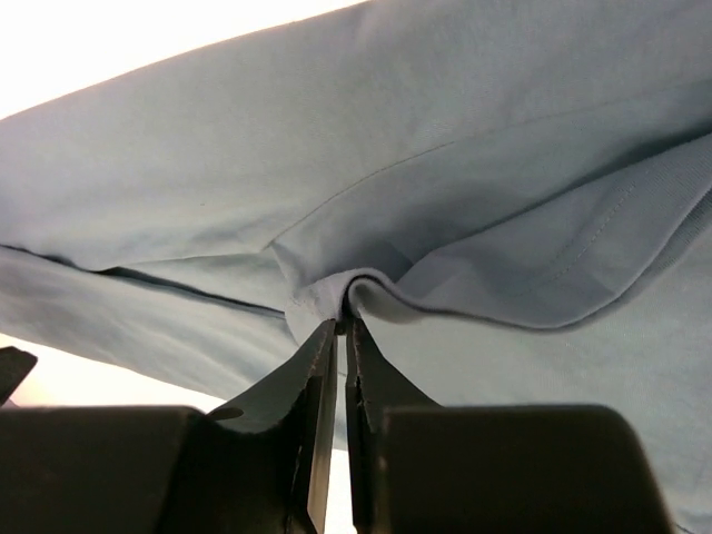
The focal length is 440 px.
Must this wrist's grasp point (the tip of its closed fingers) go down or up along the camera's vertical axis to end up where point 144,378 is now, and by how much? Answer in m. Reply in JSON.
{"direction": "down", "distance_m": 0.083}

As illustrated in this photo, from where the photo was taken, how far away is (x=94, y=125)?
0.747 feet

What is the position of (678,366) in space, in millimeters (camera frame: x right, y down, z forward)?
(131, 39, 178)

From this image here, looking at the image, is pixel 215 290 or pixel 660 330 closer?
pixel 660 330

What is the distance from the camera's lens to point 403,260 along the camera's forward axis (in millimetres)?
200

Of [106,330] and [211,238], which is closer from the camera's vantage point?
[211,238]

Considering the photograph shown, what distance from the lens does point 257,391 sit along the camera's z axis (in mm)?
86

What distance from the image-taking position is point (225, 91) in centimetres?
18.5

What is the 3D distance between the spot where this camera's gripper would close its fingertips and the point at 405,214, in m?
0.059

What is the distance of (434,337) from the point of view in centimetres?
21.5

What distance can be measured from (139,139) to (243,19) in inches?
3.57

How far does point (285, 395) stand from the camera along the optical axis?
83 mm

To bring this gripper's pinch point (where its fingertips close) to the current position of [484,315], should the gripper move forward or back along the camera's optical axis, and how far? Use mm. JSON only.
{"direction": "forward", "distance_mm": 32}

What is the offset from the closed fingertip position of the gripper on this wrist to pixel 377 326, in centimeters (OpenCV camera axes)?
(1.5, 0.9, 7.5)

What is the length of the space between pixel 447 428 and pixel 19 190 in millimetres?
359

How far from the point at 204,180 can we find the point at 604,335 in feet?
0.640

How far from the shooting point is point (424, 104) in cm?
15.4

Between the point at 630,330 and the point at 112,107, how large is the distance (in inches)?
10.08

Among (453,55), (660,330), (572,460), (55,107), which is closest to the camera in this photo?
(572,460)

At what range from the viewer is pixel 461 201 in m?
0.171

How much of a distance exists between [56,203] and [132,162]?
0.309 ft

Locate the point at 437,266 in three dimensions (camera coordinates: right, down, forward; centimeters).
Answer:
(3.4, -0.2, 18.8)

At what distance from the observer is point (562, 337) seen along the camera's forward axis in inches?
7.33

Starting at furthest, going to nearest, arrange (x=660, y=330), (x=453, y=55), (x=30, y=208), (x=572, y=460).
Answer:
1. (x=30, y=208)
2. (x=660, y=330)
3. (x=453, y=55)
4. (x=572, y=460)

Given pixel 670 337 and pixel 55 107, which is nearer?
pixel 670 337

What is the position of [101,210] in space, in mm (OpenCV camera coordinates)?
(-157, -36, 267)

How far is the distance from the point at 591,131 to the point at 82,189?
0.887 ft
